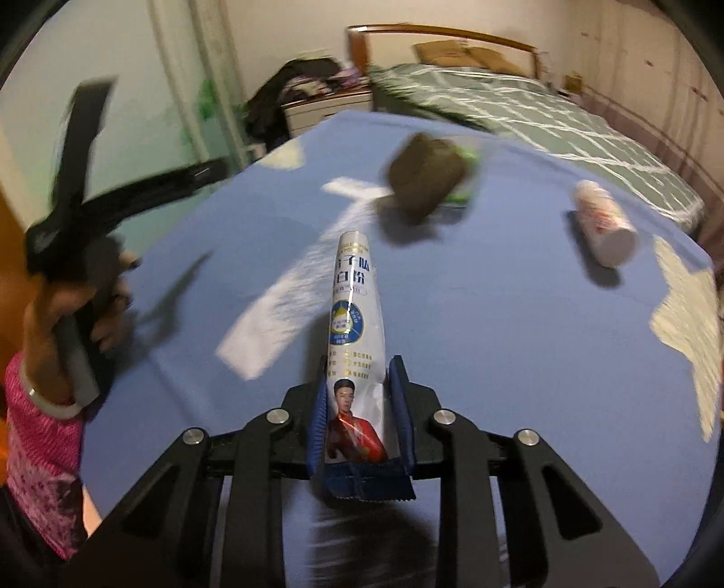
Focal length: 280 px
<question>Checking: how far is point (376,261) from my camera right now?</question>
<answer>Estimated at 19.6 cm.</answer>
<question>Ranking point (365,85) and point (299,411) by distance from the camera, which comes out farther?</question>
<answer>Point (365,85), by depth.</answer>
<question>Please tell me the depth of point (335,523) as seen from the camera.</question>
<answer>It's roughly 9.9 cm from the lens.</answer>
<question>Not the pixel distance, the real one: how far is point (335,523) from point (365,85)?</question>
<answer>Around 219.8 cm, point to point.</answer>
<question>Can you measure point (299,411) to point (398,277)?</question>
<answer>The distance is about 12.5 cm.</answer>
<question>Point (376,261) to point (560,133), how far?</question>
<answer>Looks like 128.6 cm.</answer>
